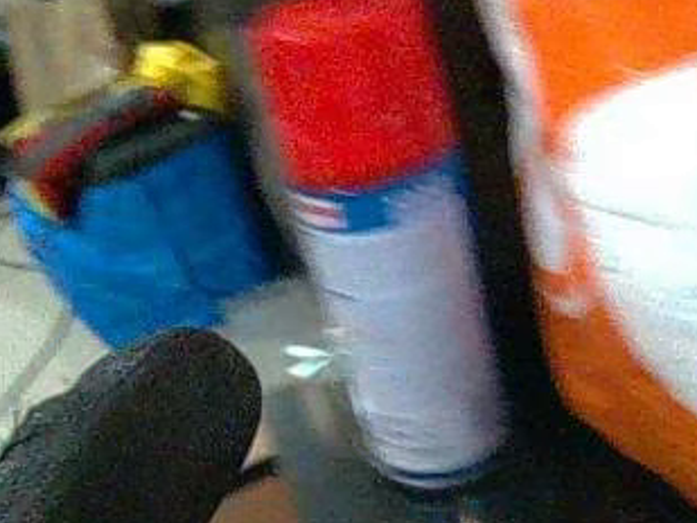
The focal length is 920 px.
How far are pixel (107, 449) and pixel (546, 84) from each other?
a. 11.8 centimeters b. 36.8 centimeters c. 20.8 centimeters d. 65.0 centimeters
c

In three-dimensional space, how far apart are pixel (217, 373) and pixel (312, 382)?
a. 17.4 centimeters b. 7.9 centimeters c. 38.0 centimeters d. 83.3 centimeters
c

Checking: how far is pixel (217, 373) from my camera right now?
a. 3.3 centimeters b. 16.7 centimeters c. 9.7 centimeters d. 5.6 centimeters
c

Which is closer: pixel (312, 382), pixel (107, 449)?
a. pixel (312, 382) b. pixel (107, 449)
b

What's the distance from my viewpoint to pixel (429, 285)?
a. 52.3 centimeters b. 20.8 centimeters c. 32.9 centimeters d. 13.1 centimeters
c

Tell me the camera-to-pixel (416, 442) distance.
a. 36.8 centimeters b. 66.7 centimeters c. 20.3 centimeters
a

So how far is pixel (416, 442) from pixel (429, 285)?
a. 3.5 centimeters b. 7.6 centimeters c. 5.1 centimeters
b

